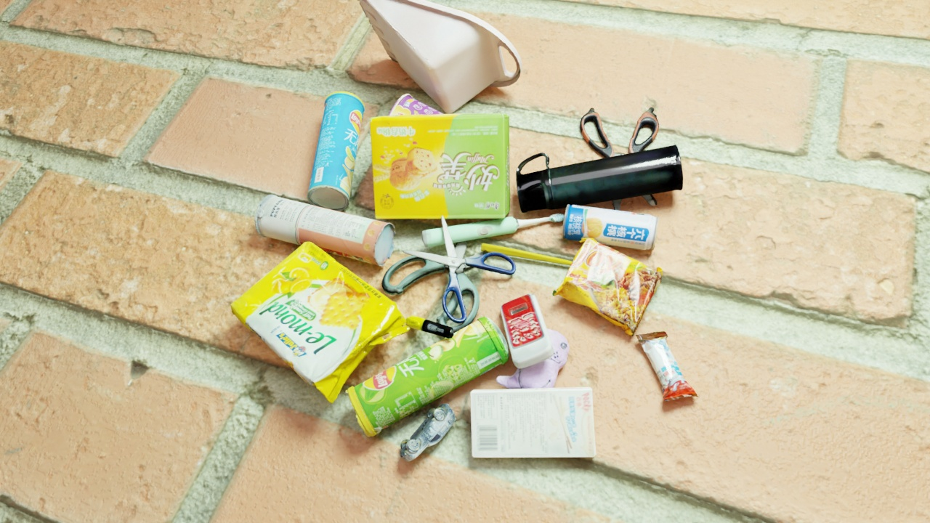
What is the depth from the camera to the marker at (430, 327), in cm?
92.6
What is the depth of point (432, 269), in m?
0.991
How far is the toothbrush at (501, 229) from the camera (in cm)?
102.6
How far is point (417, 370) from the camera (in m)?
0.861
